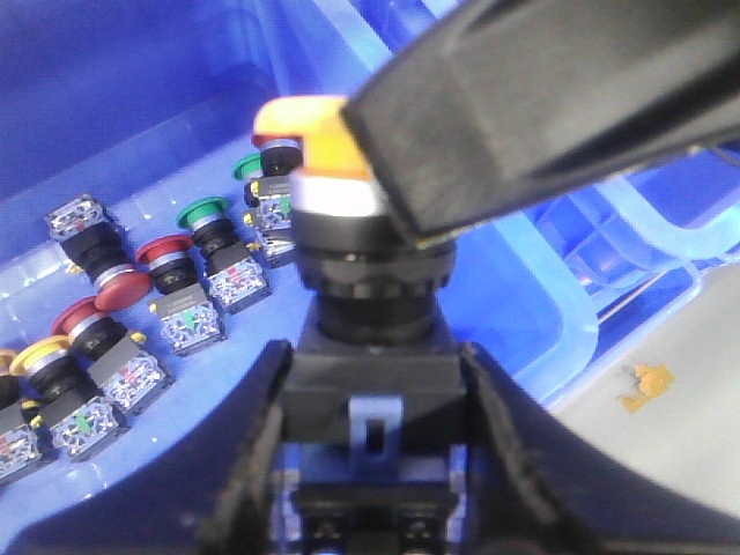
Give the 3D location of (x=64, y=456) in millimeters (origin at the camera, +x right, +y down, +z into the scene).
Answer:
(-194, 129, 362)

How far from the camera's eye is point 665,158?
80 millimetres

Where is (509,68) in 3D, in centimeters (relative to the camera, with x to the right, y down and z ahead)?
(1.9, -2.5, 7.7)

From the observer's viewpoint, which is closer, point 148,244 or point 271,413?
point 271,413

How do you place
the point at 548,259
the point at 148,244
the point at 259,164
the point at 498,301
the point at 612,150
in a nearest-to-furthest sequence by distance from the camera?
the point at 612,150 → the point at 548,259 → the point at 498,301 → the point at 148,244 → the point at 259,164

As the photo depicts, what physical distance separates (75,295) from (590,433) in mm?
1061

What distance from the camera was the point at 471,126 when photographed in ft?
0.254

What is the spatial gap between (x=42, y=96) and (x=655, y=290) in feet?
2.901

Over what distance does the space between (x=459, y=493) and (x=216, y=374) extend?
32.6 centimetres

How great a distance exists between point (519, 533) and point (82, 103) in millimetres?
403

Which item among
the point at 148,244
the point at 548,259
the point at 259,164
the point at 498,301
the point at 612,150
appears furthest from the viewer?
the point at 259,164

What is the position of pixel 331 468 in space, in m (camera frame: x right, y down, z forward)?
(-0.006, 0.033, 0.087)

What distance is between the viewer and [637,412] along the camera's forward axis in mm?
1174

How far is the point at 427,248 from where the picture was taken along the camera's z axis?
8.3cm

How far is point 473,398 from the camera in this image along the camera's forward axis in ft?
0.279

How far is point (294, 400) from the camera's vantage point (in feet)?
0.273

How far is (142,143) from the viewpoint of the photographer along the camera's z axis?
1.441ft

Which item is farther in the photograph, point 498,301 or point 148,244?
point 148,244

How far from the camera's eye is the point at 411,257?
0.272 feet

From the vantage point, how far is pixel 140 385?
355 millimetres

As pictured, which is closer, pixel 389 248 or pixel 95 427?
pixel 389 248

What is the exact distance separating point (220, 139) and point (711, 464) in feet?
3.890
